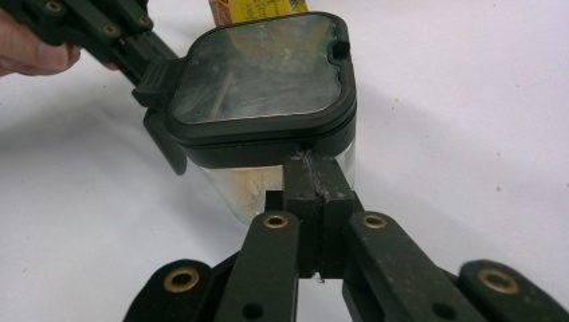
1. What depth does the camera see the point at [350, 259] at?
0.072 meters or so.
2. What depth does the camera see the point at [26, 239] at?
0.202 meters or so.
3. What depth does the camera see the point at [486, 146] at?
0.177 meters or so.
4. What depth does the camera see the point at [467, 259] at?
0.144 meters or so.
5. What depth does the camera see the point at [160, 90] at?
0.117 meters or so.
